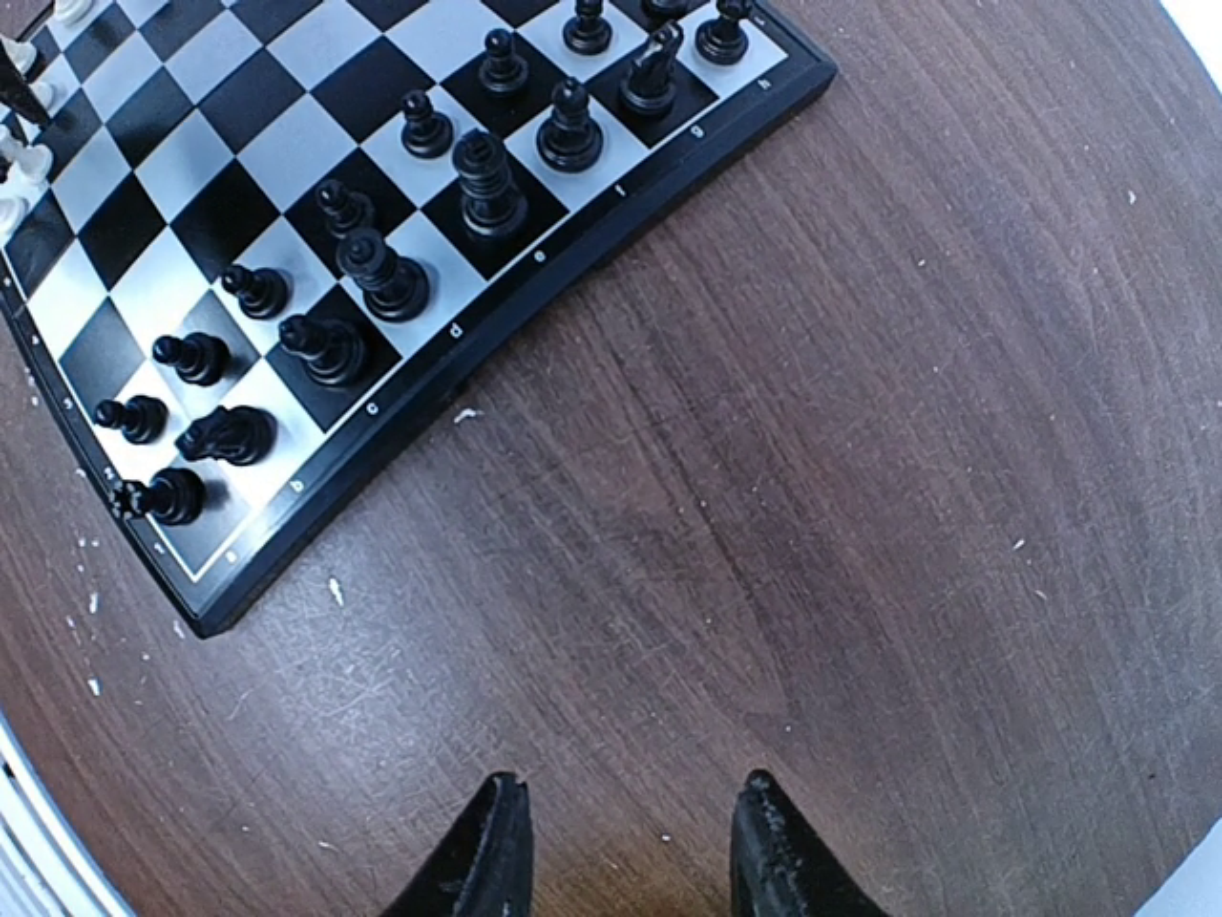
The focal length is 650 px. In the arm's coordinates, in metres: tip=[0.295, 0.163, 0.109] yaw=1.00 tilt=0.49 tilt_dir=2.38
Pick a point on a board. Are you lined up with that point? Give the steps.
Board: at (205, 113)
Going straight down, the gripper lands at: (598, 655)
Error right in the picture ≈ -0.133 m
Error up in the picture ≈ 0.178 m
Picture right, in the arm's axes = (cos(yaw), sin(yaw)) = (cos(1.00), sin(1.00)) = (0.540, 0.841)
Picture up, in the arm's axes = (-sin(yaw), cos(yaw)) = (-0.841, 0.540)
Move = error right * picture right + error up * picture up = -0.133 * (0.540, 0.841) + 0.178 * (-0.841, 0.540) = (-0.222, -0.016) m
Goal = tip + move = (0.295, 0.163) + (-0.222, -0.016) = (0.073, 0.147) m
Length of the move = sqrt((-0.222)^2 + (-0.016)^2) = 0.223 m
Lined up (within 0.02 m)? 0.223 >= 0.02, so no
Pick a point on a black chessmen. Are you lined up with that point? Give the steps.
Black chessmen: at (569, 134)
Going straight down, the gripper lands at: (598, 655)
Error right in the picture ≈ -0.007 m
Error up in the picture ≈ 0.148 m
Picture right, in the arm's axes = (cos(yaw), sin(yaw)) = (cos(1.00), sin(1.00)) = (0.540, 0.841)
Picture up, in the arm's axes = (-sin(yaw), cos(yaw)) = (-0.841, 0.540)
Move = error right * picture right + error up * picture up = -0.007 * (0.540, 0.841) + 0.148 * (-0.841, 0.540) = (-0.128, 0.074) m
Goal = tip + move = (0.295, 0.163) + (-0.128, 0.074) = (0.167, 0.237) m
Length of the move = sqrt((-0.128)^2 + 0.074^2) = 0.148 m
Lined up (within 0.02 m)? 0.148 >= 0.02, so no
